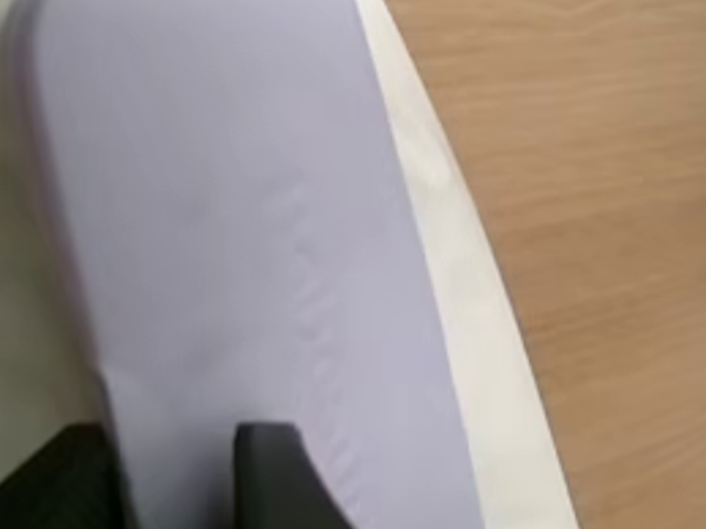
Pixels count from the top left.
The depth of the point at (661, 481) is 294 mm.
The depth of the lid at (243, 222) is 124 mm.
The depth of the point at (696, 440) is 303 mm.
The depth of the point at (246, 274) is 123 mm.
